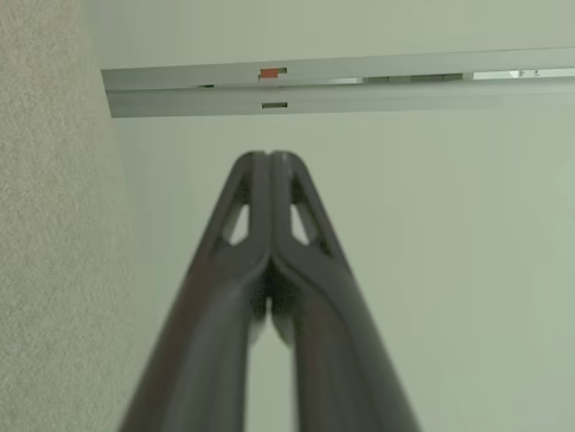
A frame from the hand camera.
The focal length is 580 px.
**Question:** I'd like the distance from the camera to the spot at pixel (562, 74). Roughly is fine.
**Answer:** About 76 centimeters.

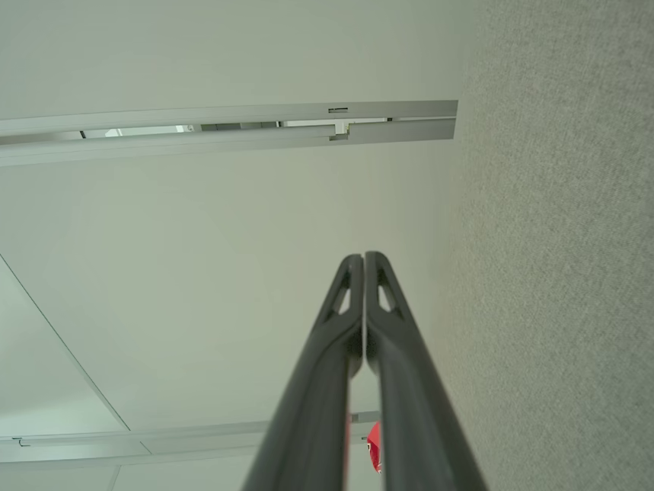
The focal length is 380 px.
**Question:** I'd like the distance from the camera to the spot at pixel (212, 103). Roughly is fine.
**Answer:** About 68 centimeters.

